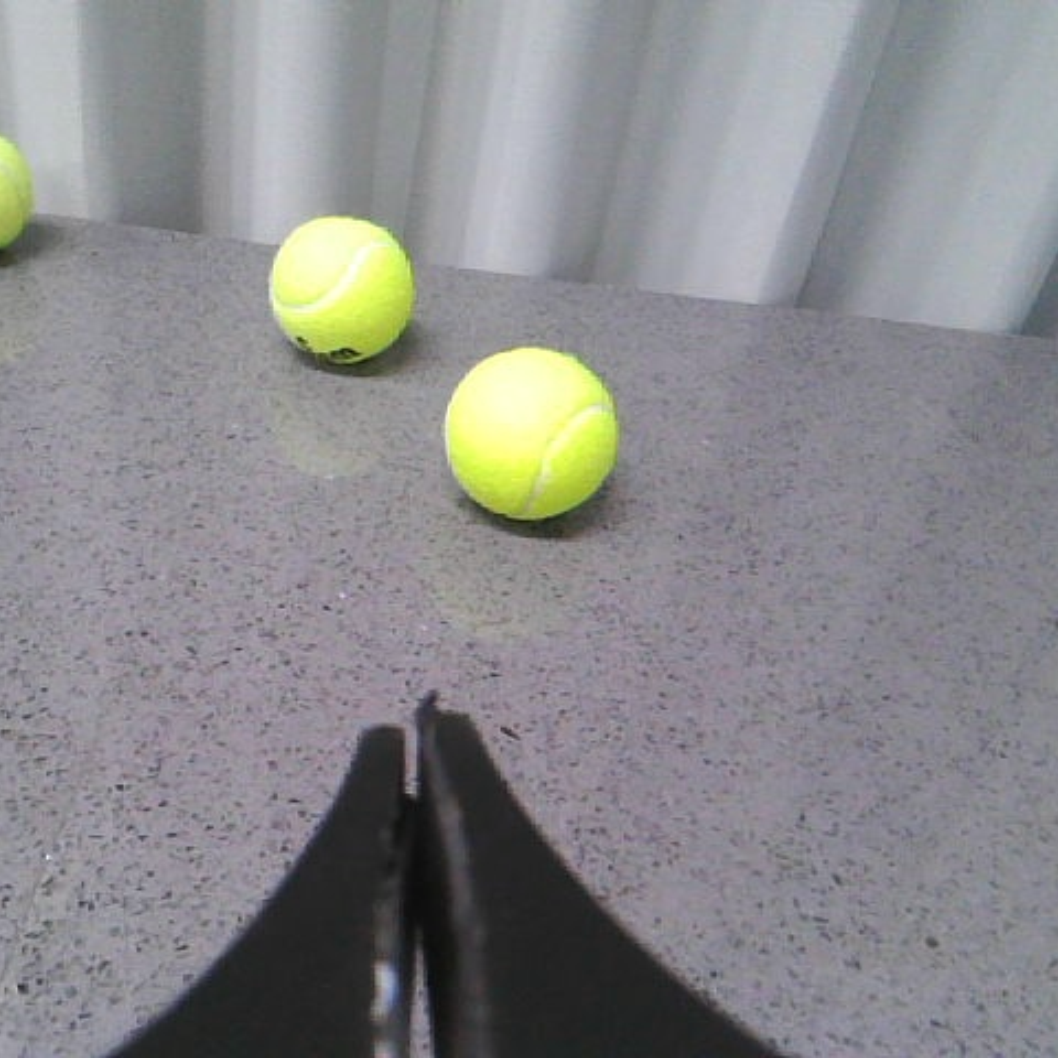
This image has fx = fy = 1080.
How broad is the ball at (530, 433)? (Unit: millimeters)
About 66 mm.

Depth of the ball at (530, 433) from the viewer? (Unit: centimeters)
About 39.1 cm.

